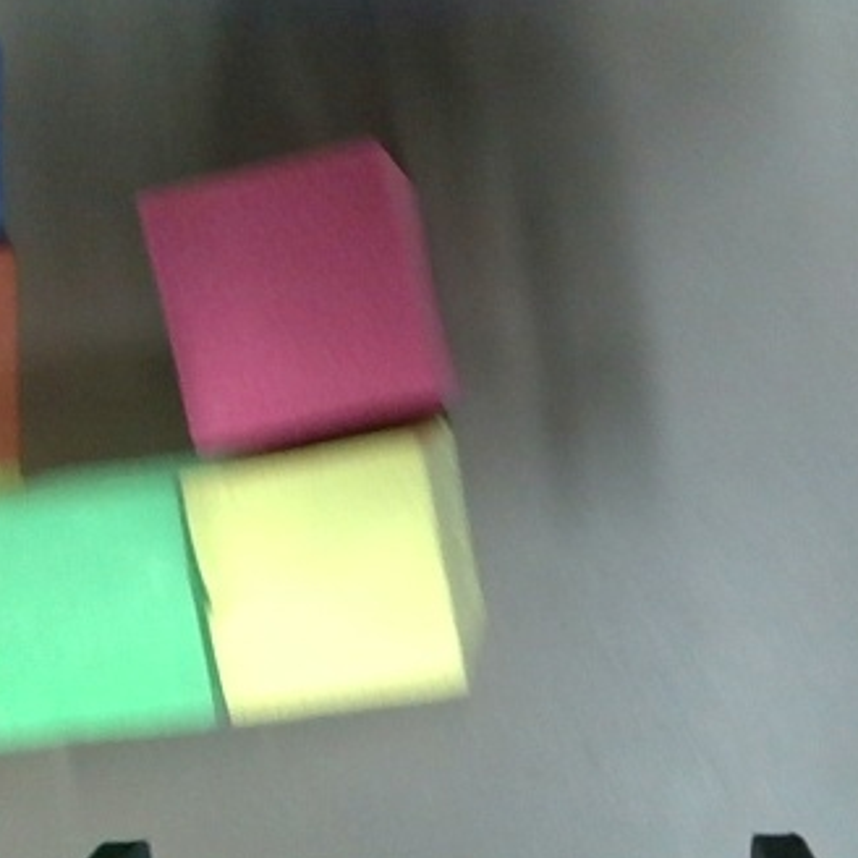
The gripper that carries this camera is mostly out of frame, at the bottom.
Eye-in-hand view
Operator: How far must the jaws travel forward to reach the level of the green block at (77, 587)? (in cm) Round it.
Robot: 8
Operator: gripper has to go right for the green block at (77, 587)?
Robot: No.
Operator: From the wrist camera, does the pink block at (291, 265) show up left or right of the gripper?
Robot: left
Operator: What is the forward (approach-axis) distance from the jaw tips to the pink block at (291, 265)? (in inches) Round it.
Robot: 3
